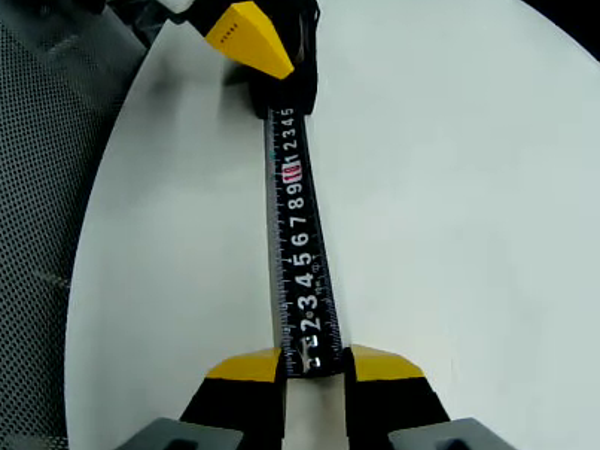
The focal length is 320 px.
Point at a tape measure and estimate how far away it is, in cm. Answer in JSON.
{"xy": [311, 344], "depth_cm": 11.5}
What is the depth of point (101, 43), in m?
0.229
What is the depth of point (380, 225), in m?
0.156
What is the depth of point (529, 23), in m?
0.311
